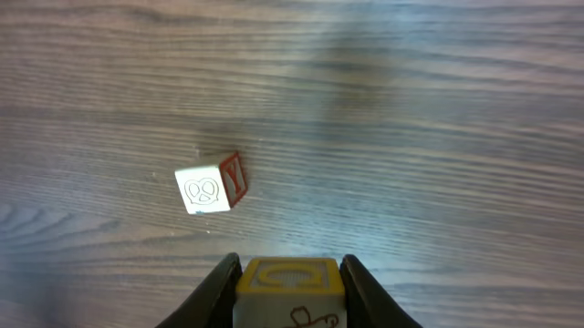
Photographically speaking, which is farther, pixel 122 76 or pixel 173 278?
pixel 173 278

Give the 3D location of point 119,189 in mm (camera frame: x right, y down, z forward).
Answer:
(-134, 21, 232)

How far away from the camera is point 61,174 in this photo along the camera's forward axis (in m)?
0.24

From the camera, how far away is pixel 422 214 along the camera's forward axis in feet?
0.60

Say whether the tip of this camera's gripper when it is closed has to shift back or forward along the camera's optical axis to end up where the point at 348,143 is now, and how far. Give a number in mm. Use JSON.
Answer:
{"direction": "forward", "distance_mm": 84}

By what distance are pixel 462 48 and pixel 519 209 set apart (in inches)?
3.81

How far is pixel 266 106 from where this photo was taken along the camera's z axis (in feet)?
0.60

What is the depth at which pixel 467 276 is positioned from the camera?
0.19 metres

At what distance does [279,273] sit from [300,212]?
113 millimetres

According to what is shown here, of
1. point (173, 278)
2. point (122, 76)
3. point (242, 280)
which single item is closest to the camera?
point (242, 280)

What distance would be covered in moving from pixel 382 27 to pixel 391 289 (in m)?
0.17

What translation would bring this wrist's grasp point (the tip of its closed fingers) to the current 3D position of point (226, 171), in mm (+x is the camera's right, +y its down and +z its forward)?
(-37, -29, 83)

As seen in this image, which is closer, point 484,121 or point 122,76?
point 484,121

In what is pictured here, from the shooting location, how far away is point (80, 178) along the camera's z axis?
238 millimetres

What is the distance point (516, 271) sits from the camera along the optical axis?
0.18 metres

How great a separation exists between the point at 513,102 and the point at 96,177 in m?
0.28

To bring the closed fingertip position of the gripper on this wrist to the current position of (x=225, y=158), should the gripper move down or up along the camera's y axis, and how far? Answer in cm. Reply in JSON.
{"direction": "up", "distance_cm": 3.7}

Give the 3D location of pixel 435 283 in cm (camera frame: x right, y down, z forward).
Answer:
(9.7, 8.0, 19.4)

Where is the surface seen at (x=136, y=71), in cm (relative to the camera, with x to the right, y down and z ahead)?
(-10.2, -6.1, 19.6)

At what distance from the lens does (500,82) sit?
150 mm

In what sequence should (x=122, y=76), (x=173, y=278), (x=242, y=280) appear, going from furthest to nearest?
(x=173, y=278)
(x=122, y=76)
(x=242, y=280)

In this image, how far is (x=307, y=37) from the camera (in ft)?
0.54

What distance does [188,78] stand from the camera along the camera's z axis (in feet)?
0.62

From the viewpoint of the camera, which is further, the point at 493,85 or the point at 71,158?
the point at 71,158

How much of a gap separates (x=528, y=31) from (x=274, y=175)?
15.5cm

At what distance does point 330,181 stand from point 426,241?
72 millimetres

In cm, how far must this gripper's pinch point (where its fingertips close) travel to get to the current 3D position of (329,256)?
11.9
